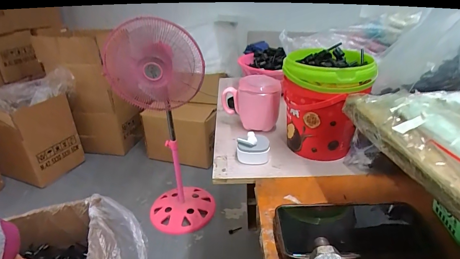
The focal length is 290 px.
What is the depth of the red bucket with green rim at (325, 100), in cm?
46.9
